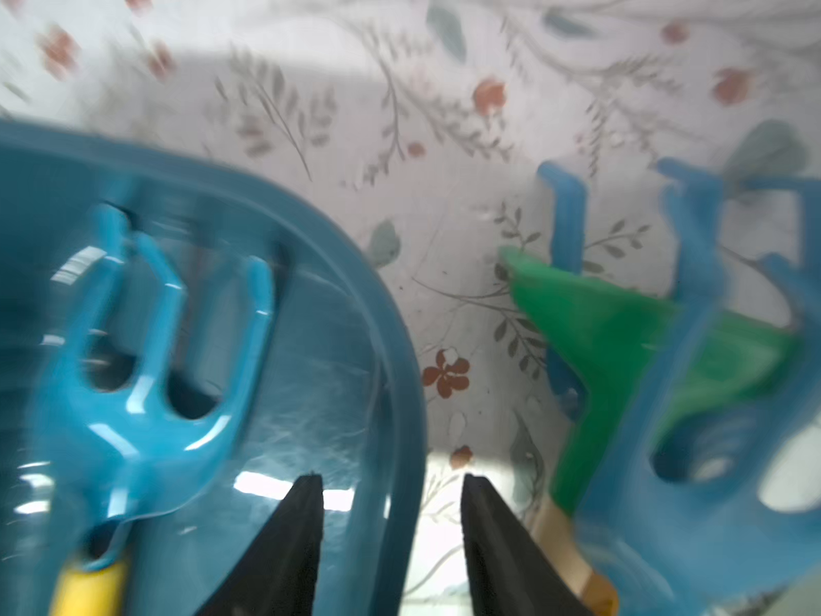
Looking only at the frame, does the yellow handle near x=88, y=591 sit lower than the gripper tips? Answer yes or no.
yes
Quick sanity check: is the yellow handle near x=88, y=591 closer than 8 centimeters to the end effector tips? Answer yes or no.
no
